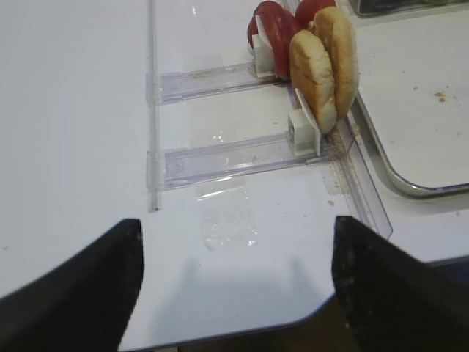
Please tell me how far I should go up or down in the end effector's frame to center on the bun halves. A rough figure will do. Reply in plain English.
Relative to where the jaws point in the wrist view, the bun halves are 37mm up.

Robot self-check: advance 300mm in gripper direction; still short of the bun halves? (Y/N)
N.

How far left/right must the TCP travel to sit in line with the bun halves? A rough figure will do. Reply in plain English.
Laterally, the bun halves lie away from the gripper tips by 65mm right.

